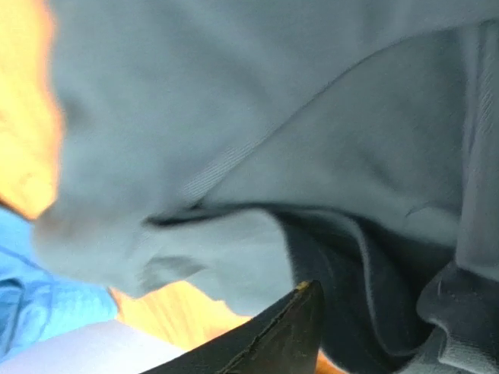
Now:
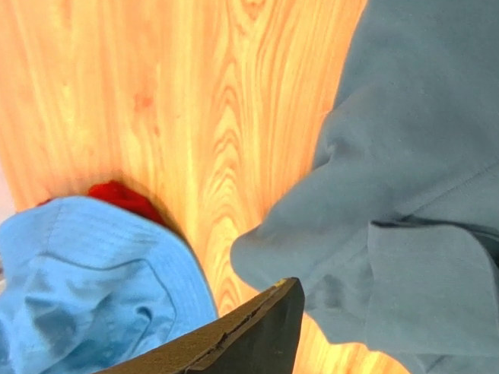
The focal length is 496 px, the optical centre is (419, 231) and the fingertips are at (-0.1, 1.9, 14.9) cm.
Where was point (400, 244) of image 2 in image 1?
[202, 239]
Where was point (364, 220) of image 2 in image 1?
[153, 203]
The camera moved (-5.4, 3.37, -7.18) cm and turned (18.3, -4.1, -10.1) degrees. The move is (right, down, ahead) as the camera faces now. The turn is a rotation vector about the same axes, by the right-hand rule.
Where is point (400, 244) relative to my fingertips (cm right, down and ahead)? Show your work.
Same point in image 1: (202, 239)
Lens distortion: small
With the camera's turn undone = (202, 239) rotated by (-18.3, 4.1, 10.1) degrees = (222, 363)
Disparity in x = 222 - 400 = -178 px
Pixels from centre = 222 - 419 = -197 px
Depth = (focal length * move right - pixels from centre * move ahead) / disparity = (496 * (-5.4) - (-197) * (-7.18)) / (-178) = (-2678.4 - 1414.46) / (-178) = -4092.86 / (-178) = 23.0 cm
Right of the camera = (x - centre x) * depth / focal length = (400 - 419) * 23.0 / 496 = -0.9 cm
Down from the camera = (y - centre y) * depth / focal length = (244 - 231) * 23.0 / 496 = 0.6 cm
Offset = (right, down, depth) - fingertips = (-0.9, 0.6, 23.0) - (-0.1, 1.9, 14.9) = (-0.8, -1.3, 8.1) cm
Between the fingers? no
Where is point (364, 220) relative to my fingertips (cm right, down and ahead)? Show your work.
Same point in image 1: (153, 203)
Lens distortion: small
With the camera's turn undone = (153, 203) rotated by (-18.3, 4.1, 10.1) degrees = (188, 318)
Disparity in x = 188 - 364 = -176 px
Pixels from centre = 188 - 419 = -231 px
Depth = (focal length * move right - pixels from centre * move ahead) / disparity = (496 * (-5.4) - (-231) * (-7.18)) / (-176) = (-2678.4 - 1658.58) / (-176) = -4336.98 / (-176) = 24.6 cm
Right of the camera = (x - centre x) * depth / focal length = (364 - 419) * 24.6 / 496 = -2.7 cm
Down from the camera = (y - centre y) * depth / focal length = (220 - 231) * 24.6 / 496 = -0.5 cm
Offset = (right, down, depth) - fingertips = (-2.7, -0.5, 24.6) - (-0.1, 1.9, 14.9) = (-2.6, -2.4, 9.7) cm
Between the fingers? no
